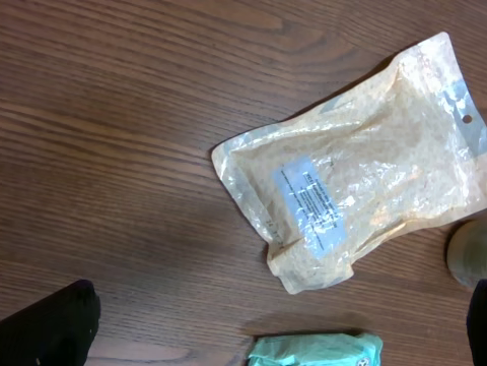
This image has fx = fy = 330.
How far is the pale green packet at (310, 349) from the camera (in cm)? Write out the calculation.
Real span ≈ 11.2 cm
Edges: (253, 349), (380, 349)
Span in pixels = 380 − 253 = 127 px
Depth = focal length × real span ÷ span in pixels = 330 × 11.2 ÷ 127 = 29.1 cm
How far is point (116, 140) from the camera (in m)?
0.25
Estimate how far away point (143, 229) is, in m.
0.26
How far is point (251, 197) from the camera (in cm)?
26.5
